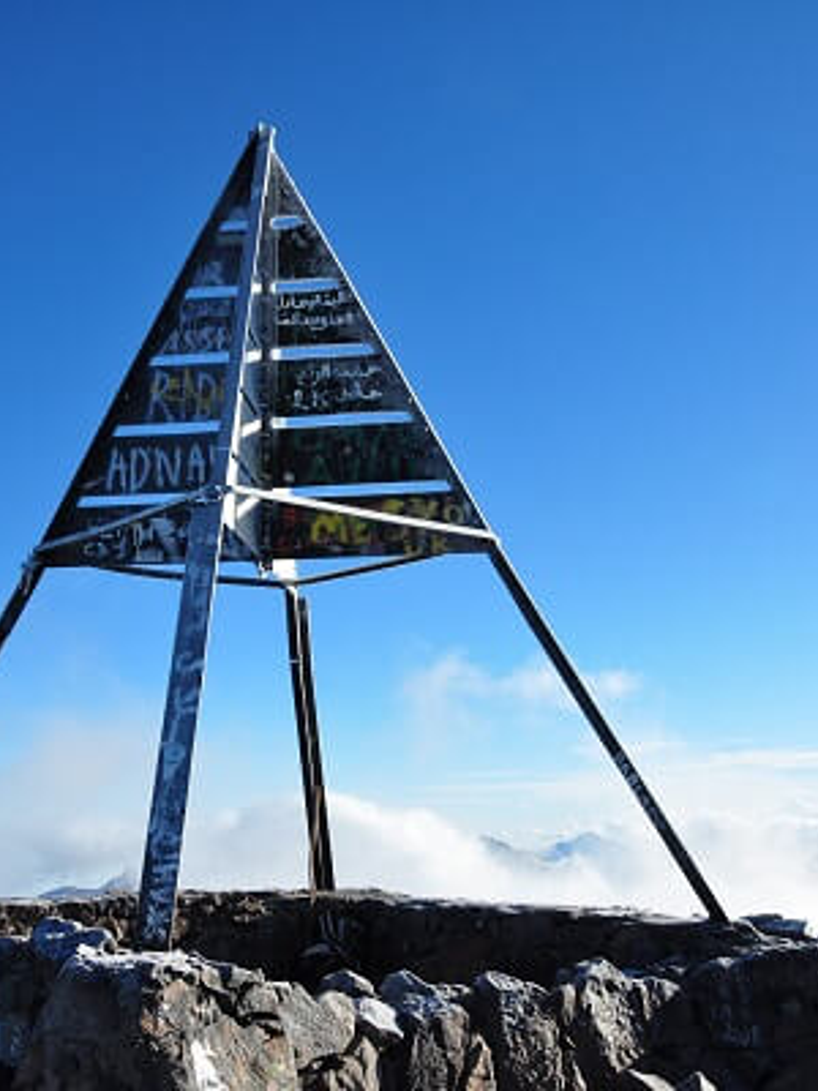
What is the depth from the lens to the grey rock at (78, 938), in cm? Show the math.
Edges: (29, 932), (115, 952)
Physical span parallel to the image plane ≈ 38.8 cm
Span in pixels = √((115 − 29)² + (952 − 932)²) = 88 px
Focal length ≈ 1230 px
Depth = focal length × physical span / span in pixels = 1230 × 38.8 / 88 = 542.3 cm
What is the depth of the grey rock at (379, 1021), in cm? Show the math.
Edges: (358, 998), (400, 1042)
Physical span parallel to the image plane ≈ 25.4 cm
Span in pixels = √((400 − 358)² + (1042 − 998)²) = 61 px
Depth = focal length × physical span / span in pixels = 1230 × 25.4 / 61 = 512.2 cm
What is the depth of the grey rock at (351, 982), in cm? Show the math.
Edges: (319, 982), (377, 994)
Physical span parallel to the image plane ≈ 27.8 cm
Span in pixels = √((377 − 319)² + (994 − 982)²) = 59 px
Depth = focal length × physical span / span in pixels = 1230 × 27.8 / 59 = 579.6 cm
